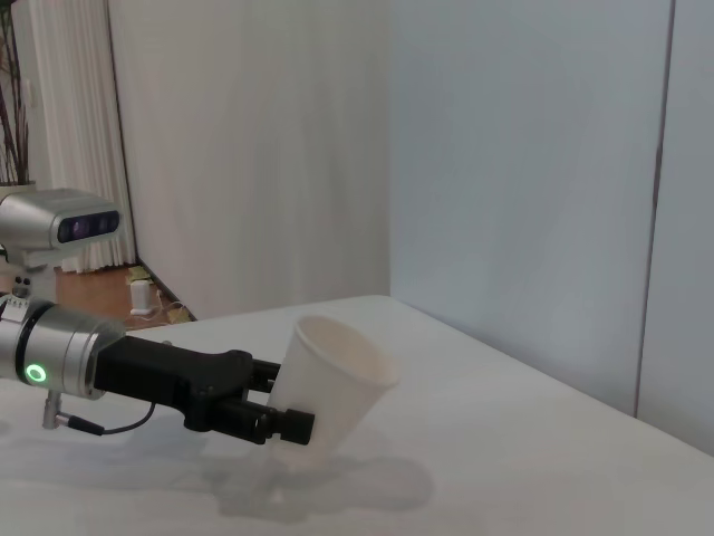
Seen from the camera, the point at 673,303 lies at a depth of 0.52 meters.
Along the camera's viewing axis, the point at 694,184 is 0.50 meters out.
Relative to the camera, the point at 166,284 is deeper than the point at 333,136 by 1.51 meters.
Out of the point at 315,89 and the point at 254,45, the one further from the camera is the point at 254,45.
